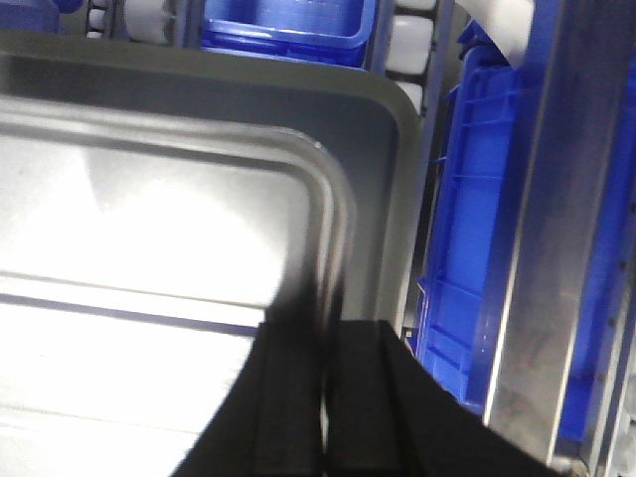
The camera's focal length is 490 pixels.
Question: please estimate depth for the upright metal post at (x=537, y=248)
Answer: around 8.9 inches

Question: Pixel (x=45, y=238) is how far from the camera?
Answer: around 6.5 inches

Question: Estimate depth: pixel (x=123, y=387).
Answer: around 7.2 inches

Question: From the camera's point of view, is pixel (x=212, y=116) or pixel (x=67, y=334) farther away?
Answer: pixel (x=212, y=116)

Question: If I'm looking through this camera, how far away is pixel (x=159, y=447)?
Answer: around 7.4 inches

